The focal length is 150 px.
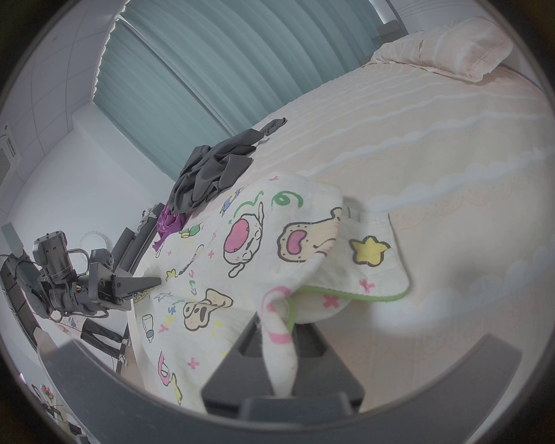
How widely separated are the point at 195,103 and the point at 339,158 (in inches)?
72.69

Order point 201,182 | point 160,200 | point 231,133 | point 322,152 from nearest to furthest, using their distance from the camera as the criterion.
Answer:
1. point 322,152
2. point 201,182
3. point 231,133
4. point 160,200

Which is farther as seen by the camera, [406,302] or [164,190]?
[164,190]

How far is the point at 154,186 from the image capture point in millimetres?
1982

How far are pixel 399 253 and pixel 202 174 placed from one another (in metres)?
0.395

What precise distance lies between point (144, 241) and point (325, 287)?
2.672 metres

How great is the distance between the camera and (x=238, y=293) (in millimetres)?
96

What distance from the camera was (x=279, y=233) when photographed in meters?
0.081

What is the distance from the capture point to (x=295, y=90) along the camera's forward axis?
1027mm

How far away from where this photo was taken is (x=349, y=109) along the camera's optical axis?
0.227 metres

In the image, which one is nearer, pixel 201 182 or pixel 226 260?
pixel 226 260

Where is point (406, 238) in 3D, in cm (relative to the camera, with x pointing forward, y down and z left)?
(7.4, 1.0, -7.9)

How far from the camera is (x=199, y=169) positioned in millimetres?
390

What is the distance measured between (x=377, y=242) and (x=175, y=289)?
201 millimetres

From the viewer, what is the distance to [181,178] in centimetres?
41.7

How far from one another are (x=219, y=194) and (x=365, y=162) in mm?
329

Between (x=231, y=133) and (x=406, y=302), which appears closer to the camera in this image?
(x=406, y=302)

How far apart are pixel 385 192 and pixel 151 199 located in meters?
2.945

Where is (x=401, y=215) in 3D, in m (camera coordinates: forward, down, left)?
(0.083, -0.005, -0.083)

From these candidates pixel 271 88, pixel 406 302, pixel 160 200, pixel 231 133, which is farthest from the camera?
pixel 160 200

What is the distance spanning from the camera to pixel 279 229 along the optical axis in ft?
0.270

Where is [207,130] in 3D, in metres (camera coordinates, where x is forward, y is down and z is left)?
(1.471, -1.062, 0.805)

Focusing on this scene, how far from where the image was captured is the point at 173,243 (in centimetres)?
20.2
